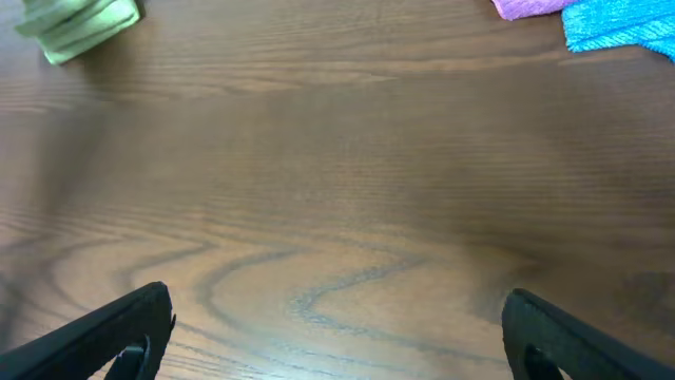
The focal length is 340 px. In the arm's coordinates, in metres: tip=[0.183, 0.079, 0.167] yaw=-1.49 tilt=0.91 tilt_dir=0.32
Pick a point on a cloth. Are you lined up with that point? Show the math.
Cloth: pixel (617, 22)
Spot straight below the gripper: (407, 338)
Error right in the picture: about 0.191 m
Error up in the picture: about 0.233 m
Picture right, in the arm's axes = (cos(yaw), sin(yaw)) = (cos(-1.49), sin(-1.49)) = (0.081, -0.997)
Picture up, in the arm's axes = (-sin(yaw), cos(yaw)) = (0.997, 0.081)
Move = error right * picture right + error up * picture up = 0.191 * (0.081, -0.997) + 0.233 * (0.997, 0.081) = (0.248, -0.172) m
Target = tip + move = (0.183, 0.079) + (0.248, -0.172) = (0.431, -0.093) m
Length of the move = sqrt(0.248^2 + (-0.172)^2) = 0.302 m
Lined up (within 0.02 m)? 0.302 >= 0.02, so no
